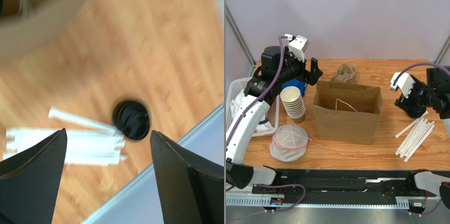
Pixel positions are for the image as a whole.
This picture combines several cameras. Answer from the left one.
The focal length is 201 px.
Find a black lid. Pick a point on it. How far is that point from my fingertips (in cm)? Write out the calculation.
Where the fingertips would meet: pixel (107, 134), depth ≈ 14.9 cm
Black lid: pixel (130, 120), depth ≈ 46.8 cm
Ahead = object depth - fingertip depth = 46.8 - 14.9 = 31.9 cm
Right of the fingertips ≈ 5.3 cm
Down from the fingertips ≈ 0.5 cm
Straight-line distance = √(ahead² + right² + down²) = √(31.9² + 5.3² + 0.5²) = 32.3 cm
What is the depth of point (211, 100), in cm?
62.2
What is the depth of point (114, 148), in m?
0.507
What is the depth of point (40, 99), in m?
0.423
